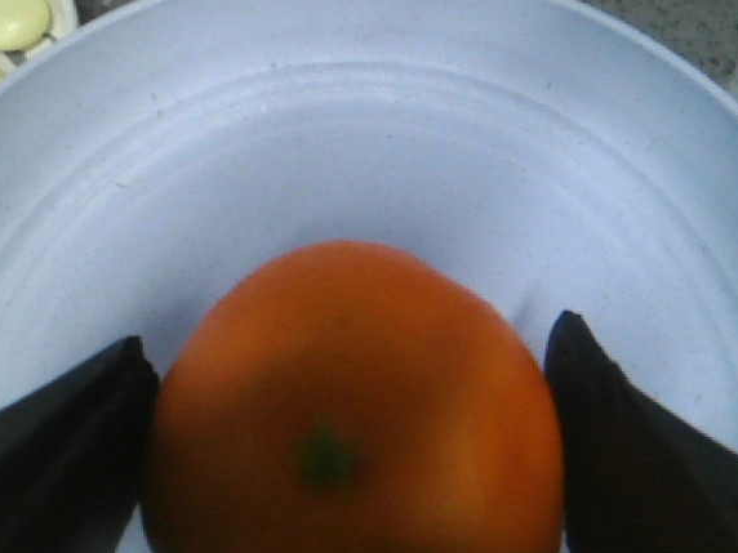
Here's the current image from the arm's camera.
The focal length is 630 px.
Of the spot at (278, 248) and the spot at (475, 360), the one farther from the camera is the spot at (278, 248).
The estimated depth of the spot at (621, 297) from the camera is 6.3 inches.
Measured from the camera, the spot at (189, 203) is 6.6 inches away.
